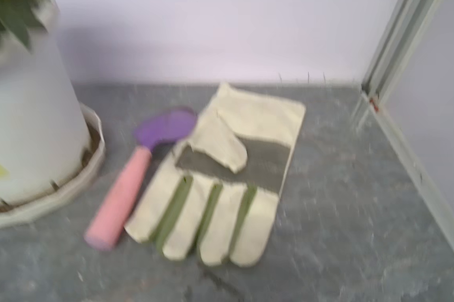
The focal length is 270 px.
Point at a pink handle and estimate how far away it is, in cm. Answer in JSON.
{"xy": [129, 181], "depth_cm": 27.1}
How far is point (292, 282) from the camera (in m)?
0.236
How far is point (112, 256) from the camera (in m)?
0.245
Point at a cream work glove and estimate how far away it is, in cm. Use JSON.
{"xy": [216, 189], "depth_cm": 28.0}
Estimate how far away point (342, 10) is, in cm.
37.5
